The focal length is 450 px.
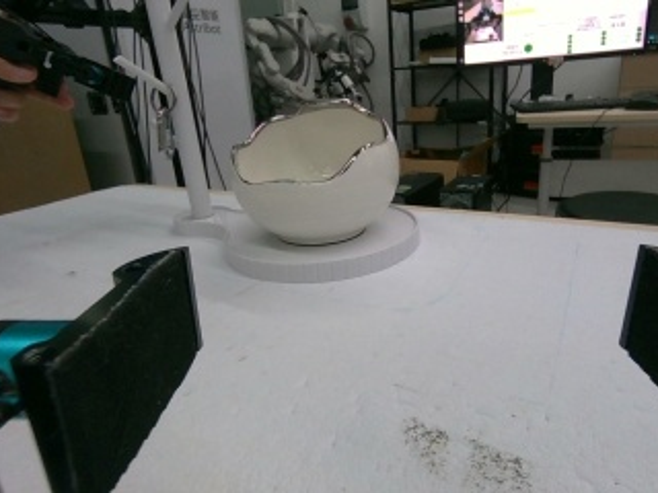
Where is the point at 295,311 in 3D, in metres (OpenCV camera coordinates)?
(-0.021, 0.041, 0.284)

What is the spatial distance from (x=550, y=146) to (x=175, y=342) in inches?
65.87

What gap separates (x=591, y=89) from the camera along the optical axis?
2.474 metres

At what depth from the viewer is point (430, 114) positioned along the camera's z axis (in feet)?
9.828

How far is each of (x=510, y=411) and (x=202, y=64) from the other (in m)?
2.427

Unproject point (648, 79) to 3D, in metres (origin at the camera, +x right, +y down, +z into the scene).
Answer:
(1.431, -0.751, 1.884)

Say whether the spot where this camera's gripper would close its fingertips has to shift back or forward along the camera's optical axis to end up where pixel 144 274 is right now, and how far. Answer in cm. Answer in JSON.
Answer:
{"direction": "back", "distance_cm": 3.1}

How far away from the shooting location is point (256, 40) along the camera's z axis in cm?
269.0

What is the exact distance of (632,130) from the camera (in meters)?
1.821

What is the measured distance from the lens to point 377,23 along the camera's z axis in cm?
314.6

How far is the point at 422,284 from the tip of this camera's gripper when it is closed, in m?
0.196

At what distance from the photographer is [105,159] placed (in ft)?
7.831

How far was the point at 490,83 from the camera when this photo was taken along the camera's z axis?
8.933ft

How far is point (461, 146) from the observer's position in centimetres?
304.0

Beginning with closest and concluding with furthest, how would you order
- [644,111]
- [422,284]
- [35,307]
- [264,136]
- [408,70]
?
[422,284] < [35,307] < [264,136] < [644,111] < [408,70]

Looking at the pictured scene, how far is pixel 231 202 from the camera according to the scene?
0.569 m

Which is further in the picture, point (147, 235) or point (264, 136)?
point (147, 235)

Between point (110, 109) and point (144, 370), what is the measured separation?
8.119 ft

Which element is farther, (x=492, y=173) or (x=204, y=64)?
(x=492, y=173)

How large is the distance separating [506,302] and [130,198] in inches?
21.43

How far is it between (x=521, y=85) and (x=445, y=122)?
520mm

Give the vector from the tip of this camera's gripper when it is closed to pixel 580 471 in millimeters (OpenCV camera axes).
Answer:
(72, 71, 39)

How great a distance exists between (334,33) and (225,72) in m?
1.063

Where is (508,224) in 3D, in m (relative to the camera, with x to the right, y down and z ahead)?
(0.164, -0.020, 0.395)

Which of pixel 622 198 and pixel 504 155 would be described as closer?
pixel 622 198

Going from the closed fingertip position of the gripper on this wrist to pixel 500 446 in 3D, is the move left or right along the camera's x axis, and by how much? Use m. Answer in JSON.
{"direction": "right", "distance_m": 0.049}

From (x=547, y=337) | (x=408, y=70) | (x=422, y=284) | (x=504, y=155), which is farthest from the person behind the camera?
(x=408, y=70)
